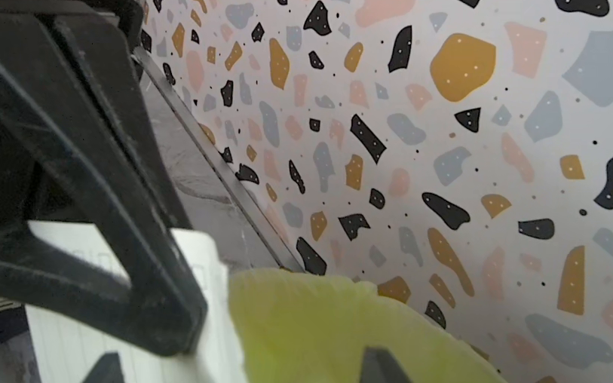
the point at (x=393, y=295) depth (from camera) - 24.2in
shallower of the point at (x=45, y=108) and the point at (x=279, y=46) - the point at (x=45, y=108)
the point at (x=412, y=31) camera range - 19.6in
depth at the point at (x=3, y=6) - 4.2in
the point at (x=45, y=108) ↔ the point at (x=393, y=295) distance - 21.6in
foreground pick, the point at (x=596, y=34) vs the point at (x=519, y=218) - the point at (x=596, y=34)
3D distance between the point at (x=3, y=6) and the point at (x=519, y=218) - 17.9in
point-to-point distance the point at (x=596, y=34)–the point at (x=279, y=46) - 14.1in
